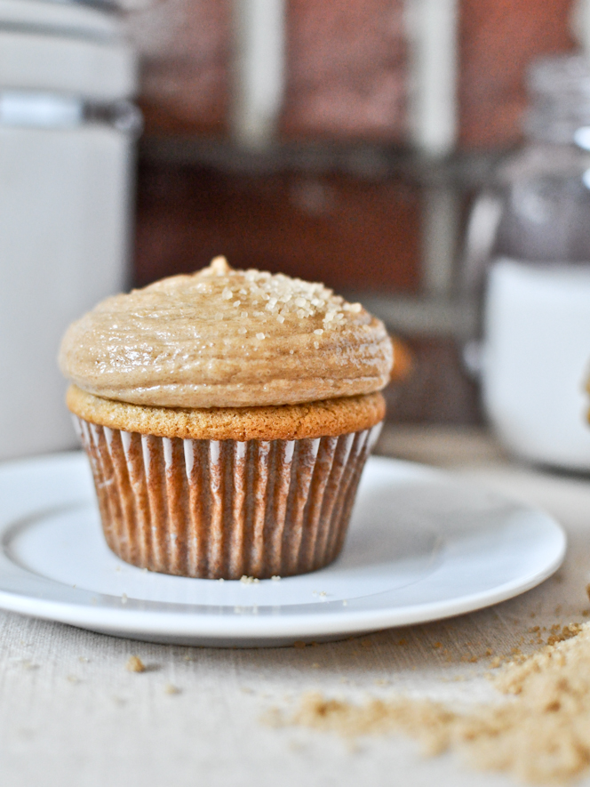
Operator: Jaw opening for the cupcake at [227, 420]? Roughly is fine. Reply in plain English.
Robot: Approximately 7 centimeters.
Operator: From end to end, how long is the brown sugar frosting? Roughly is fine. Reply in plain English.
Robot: That's around 7 centimeters.
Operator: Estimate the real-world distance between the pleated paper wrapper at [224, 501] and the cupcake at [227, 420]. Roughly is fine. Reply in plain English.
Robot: It's about 2 centimeters.
